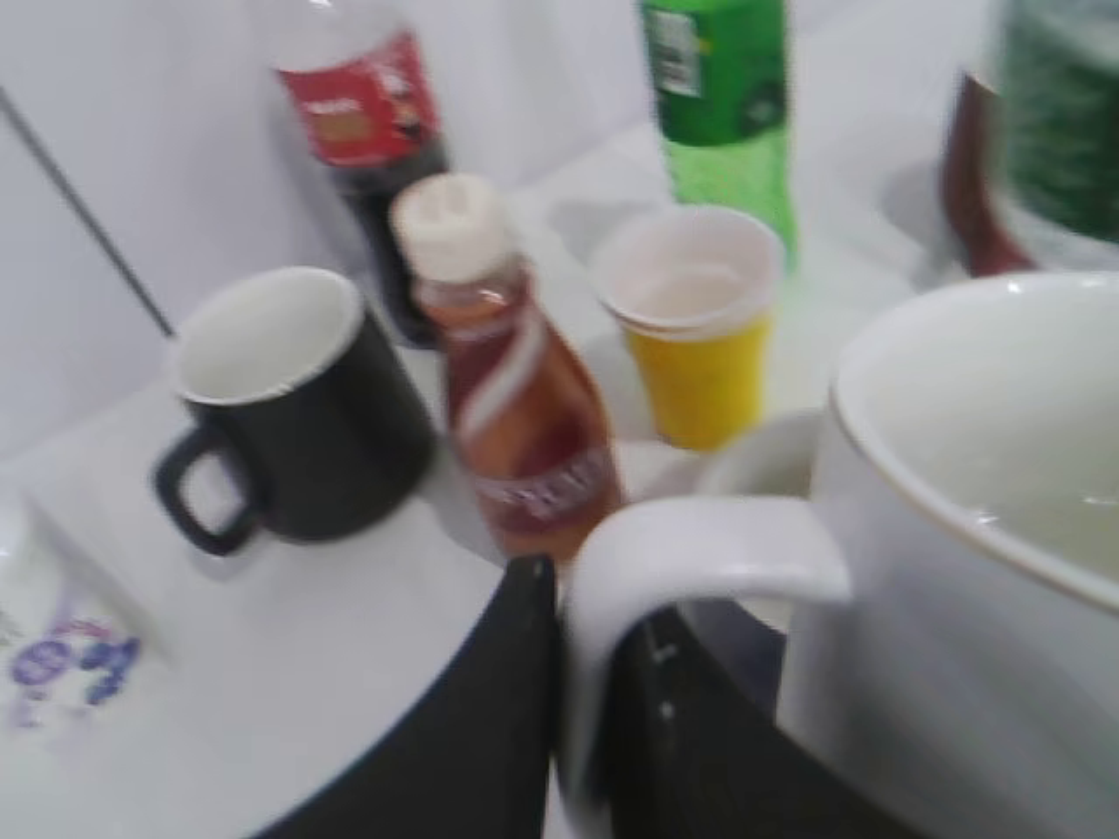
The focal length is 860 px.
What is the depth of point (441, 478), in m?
0.39
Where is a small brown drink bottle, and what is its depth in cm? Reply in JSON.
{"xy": [516, 385], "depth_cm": 27.6}
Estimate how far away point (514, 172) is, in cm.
53.5
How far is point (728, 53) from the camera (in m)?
0.34
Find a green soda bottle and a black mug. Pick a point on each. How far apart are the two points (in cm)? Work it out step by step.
Green soda bottle: pixel (717, 97), depth ≈ 34.8 cm
Black mug: pixel (287, 402), depth ≈ 32.4 cm
Difference in the image plane ≈ 20.6 cm
Depth difference = 34.8 − 32.4 = 2.4 cm
Total distance = √(difference in the image plane² + depth difference²) = √(20.6² + 2.4²) = 20.7 cm
